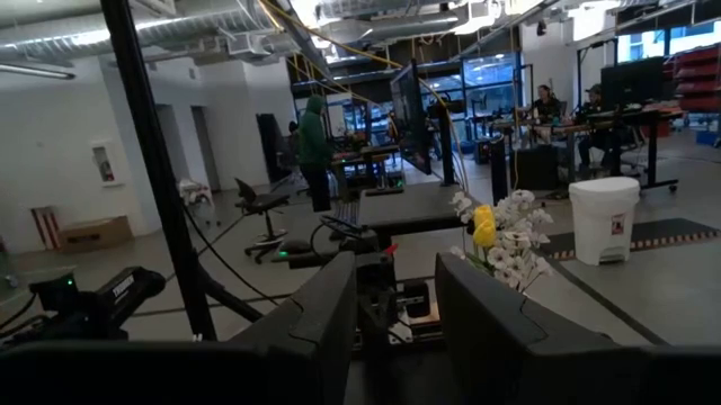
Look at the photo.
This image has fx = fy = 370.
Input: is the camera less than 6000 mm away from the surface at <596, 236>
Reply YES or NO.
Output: YES
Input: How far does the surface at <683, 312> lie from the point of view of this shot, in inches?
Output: Roughly 81.6 in.
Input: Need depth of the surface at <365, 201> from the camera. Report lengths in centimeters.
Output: Its depth is about 157.7 cm.
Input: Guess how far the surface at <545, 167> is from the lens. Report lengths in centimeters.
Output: Estimated at 477.3 cm.
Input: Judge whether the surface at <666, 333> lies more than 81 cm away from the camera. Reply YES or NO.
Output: YES
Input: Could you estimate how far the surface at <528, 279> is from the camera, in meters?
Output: Roughly 0.546 m.
